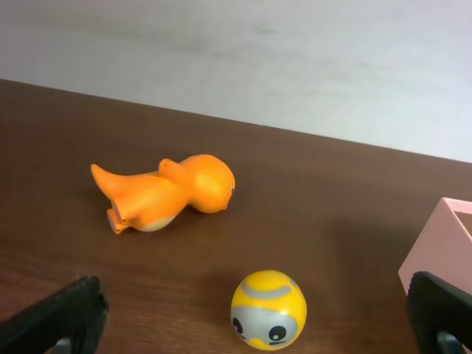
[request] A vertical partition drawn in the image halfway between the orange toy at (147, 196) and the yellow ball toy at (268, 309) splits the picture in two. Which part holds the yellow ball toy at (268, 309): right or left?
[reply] Right
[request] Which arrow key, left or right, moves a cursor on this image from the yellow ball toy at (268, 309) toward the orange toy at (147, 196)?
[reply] Left
